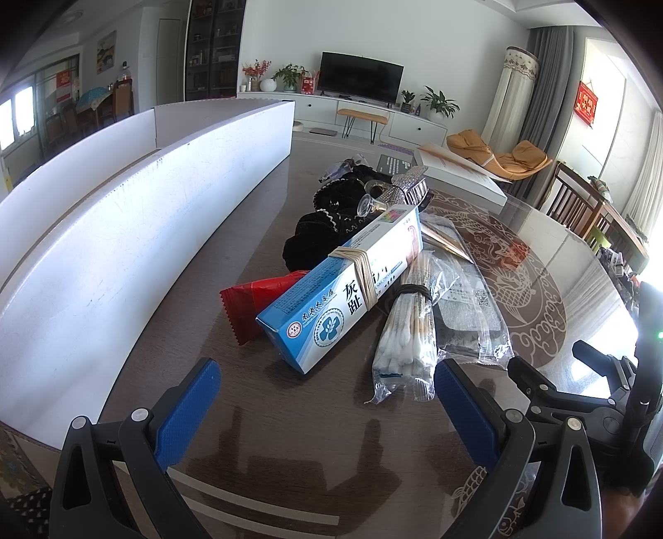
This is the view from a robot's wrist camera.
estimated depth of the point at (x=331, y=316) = 148 mm
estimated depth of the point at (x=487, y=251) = 293 mm
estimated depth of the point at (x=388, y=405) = 149 mm
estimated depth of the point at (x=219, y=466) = 108 mm
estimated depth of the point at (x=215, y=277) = 200 mm
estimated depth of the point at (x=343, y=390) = 153 mm
